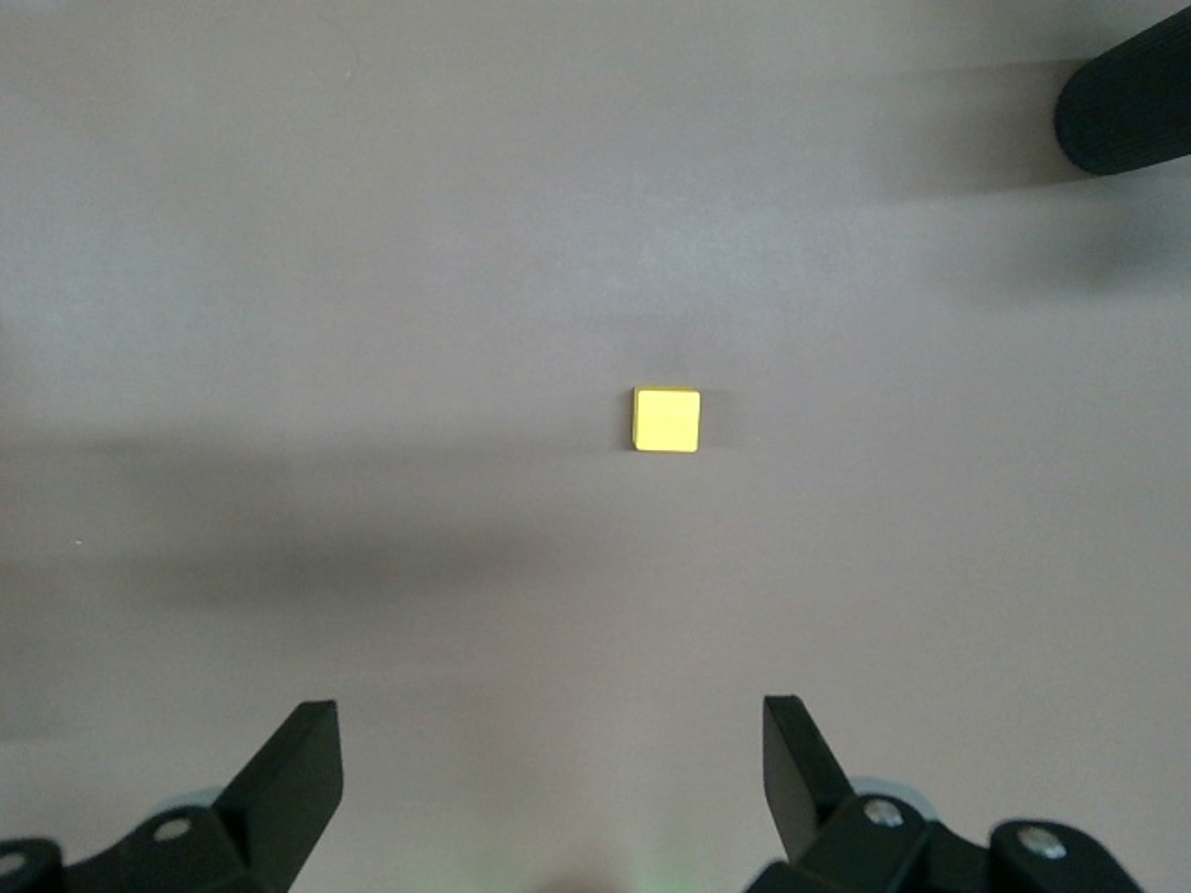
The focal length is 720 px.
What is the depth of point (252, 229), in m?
0.605
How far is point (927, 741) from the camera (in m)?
0.698
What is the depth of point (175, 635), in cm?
66.7
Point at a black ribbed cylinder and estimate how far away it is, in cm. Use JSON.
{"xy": [1123, 116], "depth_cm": 53.0}
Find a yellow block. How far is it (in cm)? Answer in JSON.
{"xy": [663, 410], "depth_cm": 58.8}
